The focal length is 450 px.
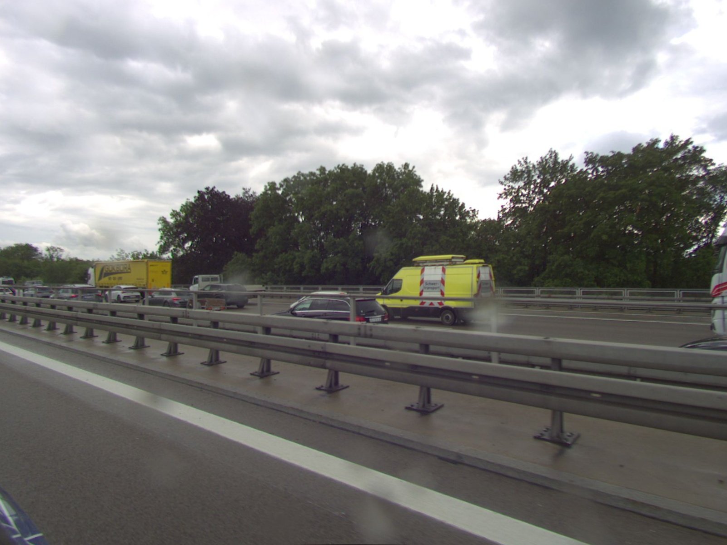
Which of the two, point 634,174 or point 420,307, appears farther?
point 634,174

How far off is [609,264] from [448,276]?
84.9 feet

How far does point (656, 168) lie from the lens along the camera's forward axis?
38253 millimetres

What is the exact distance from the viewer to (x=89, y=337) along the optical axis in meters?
10.5

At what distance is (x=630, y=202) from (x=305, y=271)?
120 feet

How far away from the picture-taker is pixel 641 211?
1418 inches

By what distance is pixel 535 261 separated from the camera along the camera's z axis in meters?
41.7

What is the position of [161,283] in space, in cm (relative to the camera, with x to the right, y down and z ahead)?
(-2083, 107, 4645)

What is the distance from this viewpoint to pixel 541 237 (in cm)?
4170

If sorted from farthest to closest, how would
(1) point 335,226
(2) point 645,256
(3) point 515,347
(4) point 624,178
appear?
(1) point 335,226
(4) point 624,178
(2) point 645,256
(3) point 515,347

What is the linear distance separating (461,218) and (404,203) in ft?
20.4

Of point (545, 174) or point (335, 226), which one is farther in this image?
point (335, 226)

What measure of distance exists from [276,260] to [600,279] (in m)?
34.8

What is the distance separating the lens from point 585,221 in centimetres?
3755

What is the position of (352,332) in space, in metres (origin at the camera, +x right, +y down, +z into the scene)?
(-0.32, 1.73, 13.40)

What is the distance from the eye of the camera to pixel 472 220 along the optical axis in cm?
4539

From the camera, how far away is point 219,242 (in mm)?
69245

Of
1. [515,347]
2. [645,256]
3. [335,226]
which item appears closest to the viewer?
[515,347]

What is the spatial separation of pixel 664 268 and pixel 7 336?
42072 millimetres

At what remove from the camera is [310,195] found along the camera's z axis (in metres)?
51.5

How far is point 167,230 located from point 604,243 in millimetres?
67800

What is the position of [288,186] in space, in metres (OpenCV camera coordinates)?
(-9.57, -10.60, 57.60)
